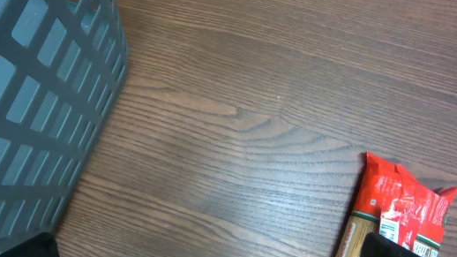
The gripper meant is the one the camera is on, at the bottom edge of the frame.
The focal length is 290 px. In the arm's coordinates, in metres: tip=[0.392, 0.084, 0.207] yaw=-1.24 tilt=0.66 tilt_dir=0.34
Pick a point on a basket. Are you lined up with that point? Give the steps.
Basket: at (10, 102)
Going straight down, the gripper lands at: (205, 221)
Offset right in the image ≈ -0.102 m
Offset up in the image ≈ 0.066 m
Image right, in the arm's axes = (cos(yaw), sin(yaw)) = (cos(-1.24), sin(-1.24)) = (0.325, -0.946)
Image up, in the arm's axes = (-sin(yaw), cos(yaw)) = (0.946, 0.325)
Move = offset right × image right + offset up × image up = -0.102 × (0.325, -0.946) + 0.066 × (0.946, 0.325) = (0.029, 0.118) m
New position = tip + move = (0.392, 0.084) + (0.029, 0.118) = (0.421, 0.202) m
Length of the move = √(0.029² + 0.118²) = 0.122 m
Lined up (within 0.02 m)? 0.122 ≥ 0.02, so no
